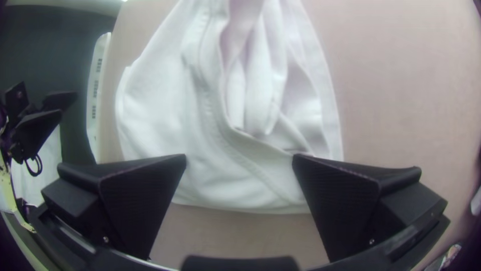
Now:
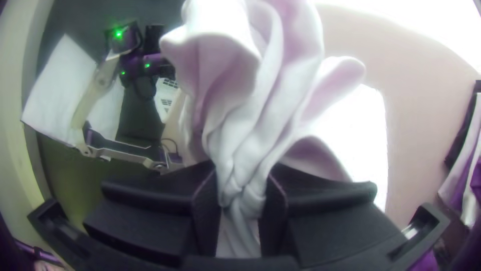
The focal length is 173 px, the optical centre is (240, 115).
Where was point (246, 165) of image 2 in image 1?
moved
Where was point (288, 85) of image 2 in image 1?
moved
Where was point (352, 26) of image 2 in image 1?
out of view
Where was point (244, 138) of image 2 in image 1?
moved
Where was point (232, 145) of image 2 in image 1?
moved
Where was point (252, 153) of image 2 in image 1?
moved
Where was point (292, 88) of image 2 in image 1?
moved
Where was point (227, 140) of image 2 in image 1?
moved
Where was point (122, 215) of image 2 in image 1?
on the gripper
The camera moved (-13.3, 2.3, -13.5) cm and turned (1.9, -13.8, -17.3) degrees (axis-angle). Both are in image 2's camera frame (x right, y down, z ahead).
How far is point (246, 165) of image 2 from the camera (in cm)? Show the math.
In image 1: it moved, so can't triangulate
Depth by eye: about 7.7 cm
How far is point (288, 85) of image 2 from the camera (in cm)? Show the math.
In image 1: it moved, so can't triangulate
Depth by eye: about 8.0 cm
